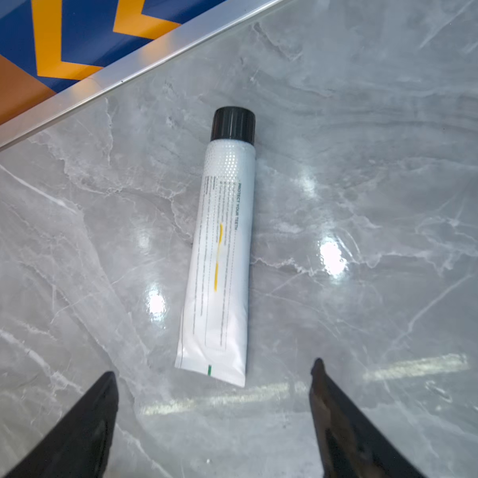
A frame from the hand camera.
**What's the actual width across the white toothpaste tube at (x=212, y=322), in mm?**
37 mm

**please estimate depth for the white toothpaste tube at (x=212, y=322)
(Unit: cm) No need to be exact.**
18 cm

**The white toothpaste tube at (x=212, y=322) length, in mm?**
164 mm

